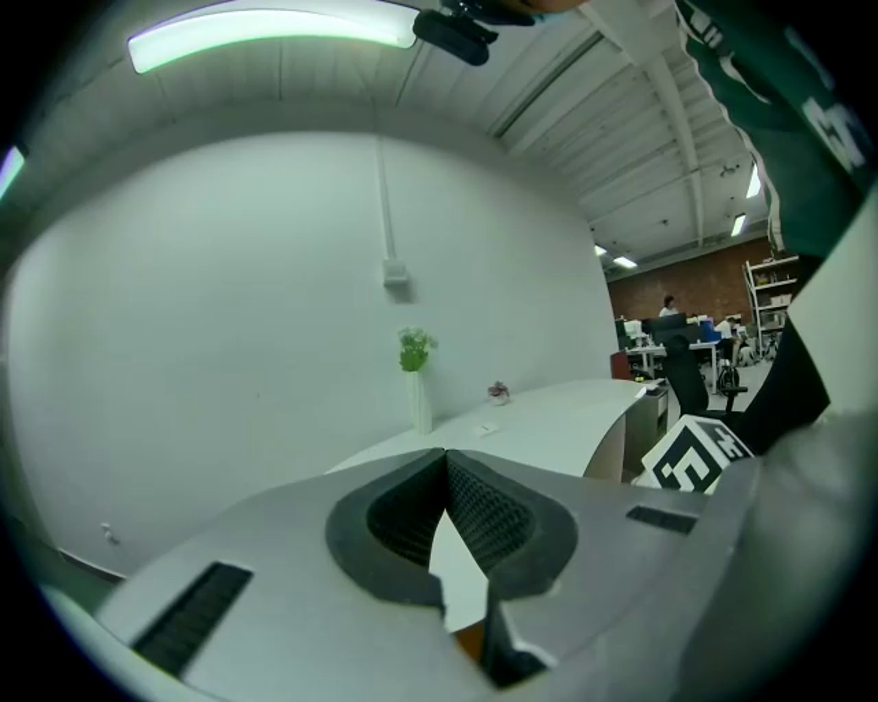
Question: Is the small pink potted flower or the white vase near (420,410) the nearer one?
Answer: white vase

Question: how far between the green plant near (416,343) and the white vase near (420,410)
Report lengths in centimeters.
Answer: 21.4

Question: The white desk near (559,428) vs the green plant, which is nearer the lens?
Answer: white desk

